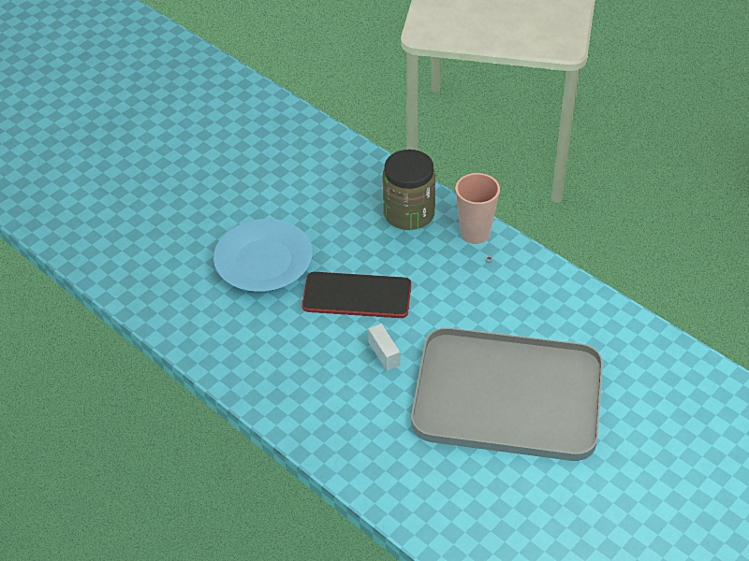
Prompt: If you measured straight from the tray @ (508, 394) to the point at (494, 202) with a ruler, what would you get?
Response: 0.30 m

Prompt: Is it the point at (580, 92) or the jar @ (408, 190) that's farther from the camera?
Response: The point at (580, 92)

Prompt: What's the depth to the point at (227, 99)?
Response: 2.12 m

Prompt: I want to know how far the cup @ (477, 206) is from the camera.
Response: 1.81 m

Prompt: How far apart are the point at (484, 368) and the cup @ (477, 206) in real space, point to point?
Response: 0.25 m

